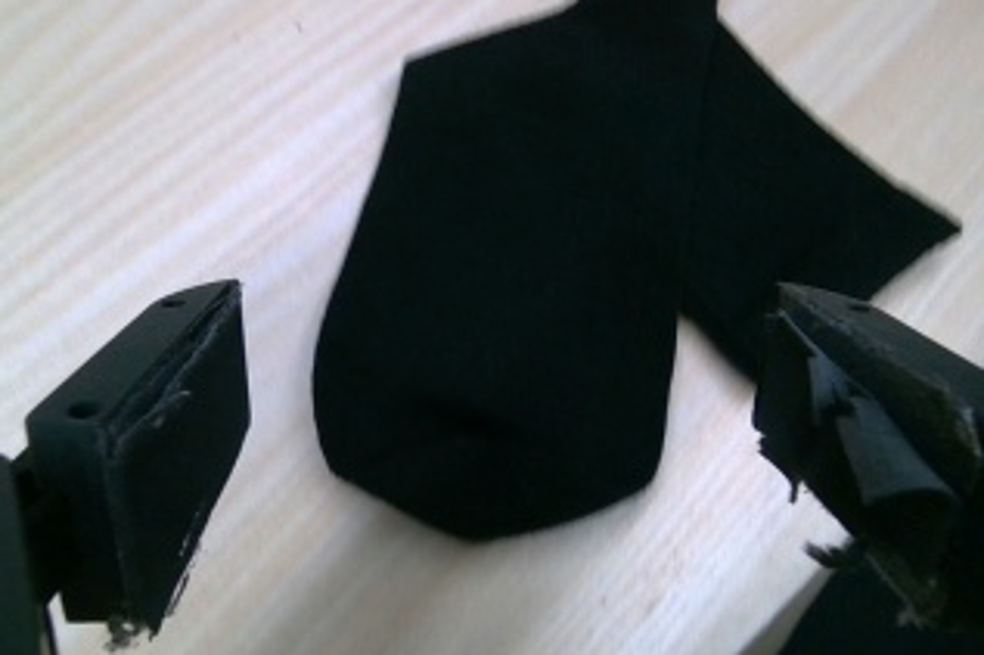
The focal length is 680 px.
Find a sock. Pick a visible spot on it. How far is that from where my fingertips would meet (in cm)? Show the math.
Where the fingertips would meet: pixel (501, 330), depth: about 11.4 cm
Sock: pixel (597, 128), depth: about 18.9 cm
Forward = object depth - fingertip depth = 18.9 - 11.4 = 7.5 cm
Right of the fingertips: about 3.3 cm
Down from the fingertips: about -5.2 cm
Straight-line distance = sqrt(forward^2 + right^2 + down^2) = sqrt(7.5^2 + 3.3^2 + (-5.2)^2) = 9.7 cm
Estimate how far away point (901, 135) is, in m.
0.197
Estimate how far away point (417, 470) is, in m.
0.151
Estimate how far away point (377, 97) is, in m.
0.189
